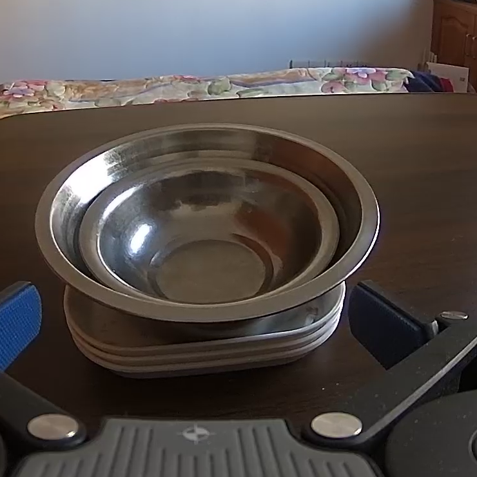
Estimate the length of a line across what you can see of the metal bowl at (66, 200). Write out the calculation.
Actual size ≈ 16.9 cm
Edge pixels: (35, 223), (378, 223)
Size in pixels = 378 - 35 = 343 px
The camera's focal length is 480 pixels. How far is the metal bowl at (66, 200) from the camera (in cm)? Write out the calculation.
Distance = focal length × actual size / size in pixels = 480 × 16.9 / 343 = 23.7 cm
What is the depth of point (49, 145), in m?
0.492
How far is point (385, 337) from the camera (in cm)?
11.3
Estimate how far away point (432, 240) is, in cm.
32.2
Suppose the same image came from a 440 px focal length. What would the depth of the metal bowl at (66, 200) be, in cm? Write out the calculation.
Distance = focal length × actual size / size in pixels = 440 × 16.9 / 343 = 21.7 cm
